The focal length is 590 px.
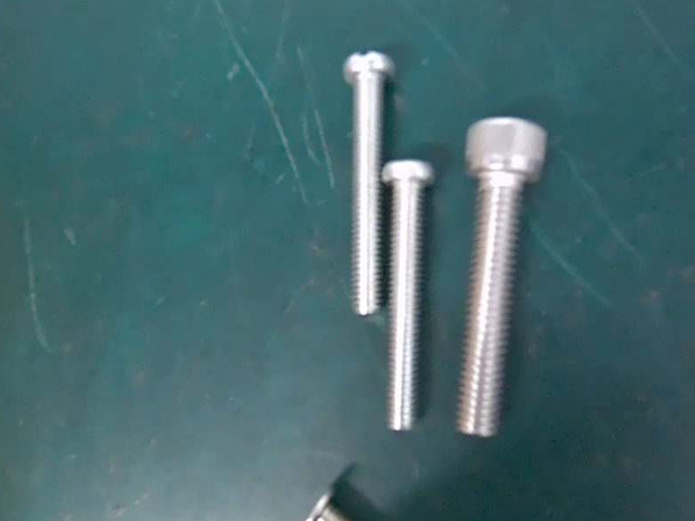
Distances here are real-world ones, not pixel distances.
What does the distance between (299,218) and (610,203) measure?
0.056 meters

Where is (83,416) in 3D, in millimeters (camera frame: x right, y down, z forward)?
(-53, 29, 118)

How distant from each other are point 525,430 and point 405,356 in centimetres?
2.4

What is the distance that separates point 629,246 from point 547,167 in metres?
0.019

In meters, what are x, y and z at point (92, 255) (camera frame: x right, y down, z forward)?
(-0.053, -0.001, 0.123)

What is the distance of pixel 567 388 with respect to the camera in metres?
0.101

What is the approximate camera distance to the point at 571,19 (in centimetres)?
11.0

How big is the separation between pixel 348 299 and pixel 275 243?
0.018m

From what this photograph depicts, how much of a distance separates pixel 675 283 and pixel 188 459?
0.302 ft

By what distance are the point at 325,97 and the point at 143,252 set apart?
0.047 meters

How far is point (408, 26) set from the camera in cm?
11.6

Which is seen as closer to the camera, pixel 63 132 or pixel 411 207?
pixel 411 207

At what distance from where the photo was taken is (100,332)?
0.393ft

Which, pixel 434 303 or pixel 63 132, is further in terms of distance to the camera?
pixel 63 132

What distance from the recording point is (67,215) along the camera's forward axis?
125 millimetres

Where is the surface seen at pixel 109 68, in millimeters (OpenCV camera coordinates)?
(-50, -38, 129)

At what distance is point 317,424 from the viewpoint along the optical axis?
0.108 metres

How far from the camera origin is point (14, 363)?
123 mm

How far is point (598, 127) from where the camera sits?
106 millimetres

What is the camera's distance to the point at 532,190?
10.7 centimetres
